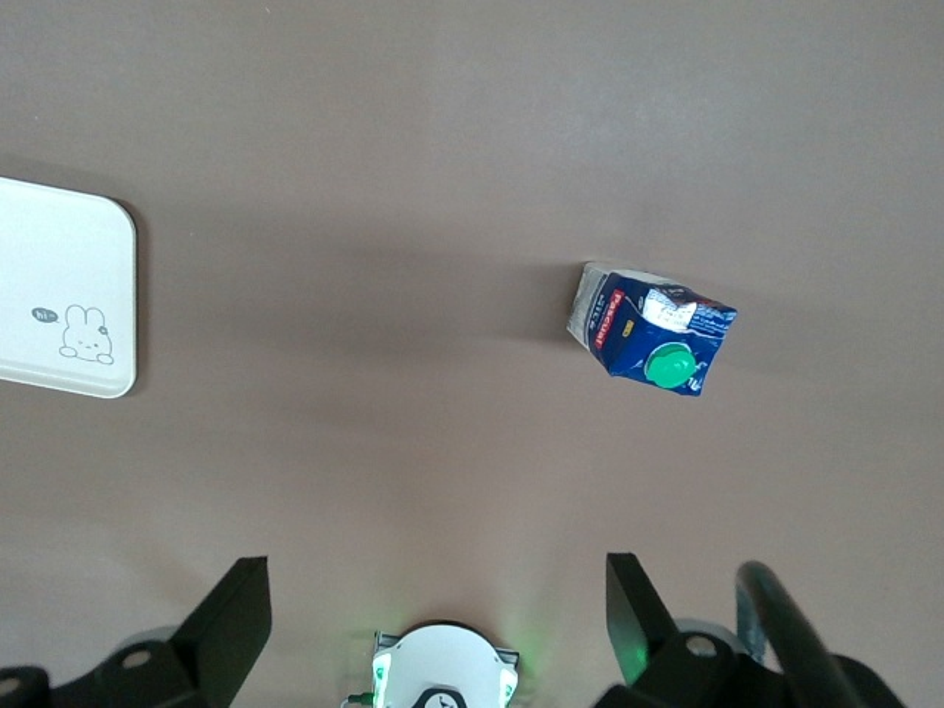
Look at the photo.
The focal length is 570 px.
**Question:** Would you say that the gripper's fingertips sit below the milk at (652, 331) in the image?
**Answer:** Yes.

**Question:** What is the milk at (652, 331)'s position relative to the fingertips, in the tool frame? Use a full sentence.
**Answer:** The TCP reaches the milk at (652, 331) after a tool-frame translation of 13.1 cm to the right, 5.1 cm up and 22.3 cm forward.

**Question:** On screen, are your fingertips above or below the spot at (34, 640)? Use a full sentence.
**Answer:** The fingertips appear above the spot at (34, 640) in the photo.

